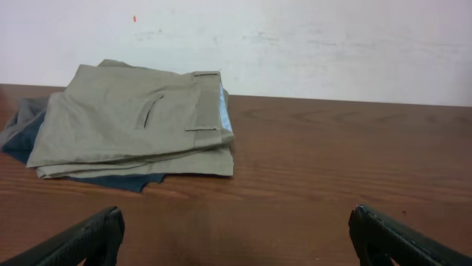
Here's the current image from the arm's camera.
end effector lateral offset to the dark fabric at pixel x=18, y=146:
33.3cm to the left
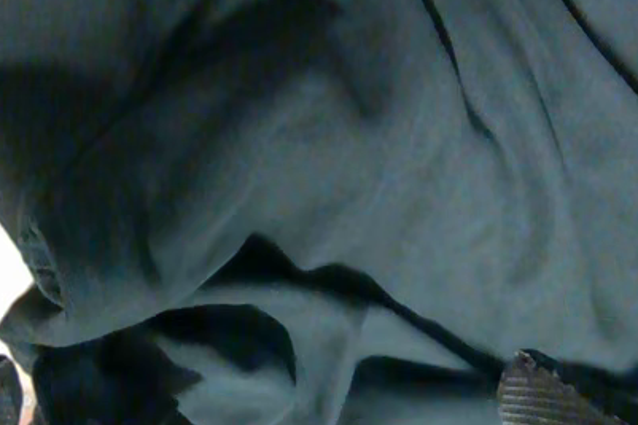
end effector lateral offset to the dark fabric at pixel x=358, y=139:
3.5cm to the right
